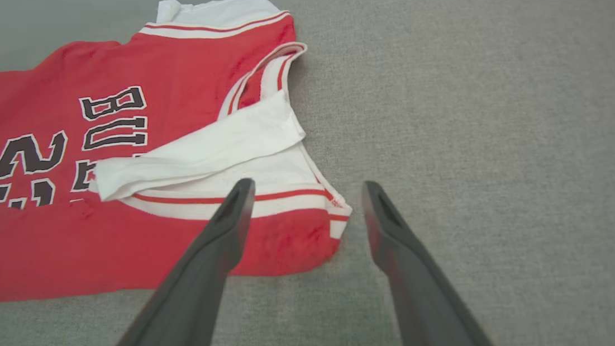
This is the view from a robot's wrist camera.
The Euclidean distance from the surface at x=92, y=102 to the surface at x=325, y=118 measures 21.0 centimeters.
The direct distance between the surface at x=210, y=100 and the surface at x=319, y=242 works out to 14.3 centimeters.
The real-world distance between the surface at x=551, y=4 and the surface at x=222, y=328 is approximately 35.8 centimeters.
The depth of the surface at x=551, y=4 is 22.3 centimeters.
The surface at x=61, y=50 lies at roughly 25.3 centimeters from the camera.
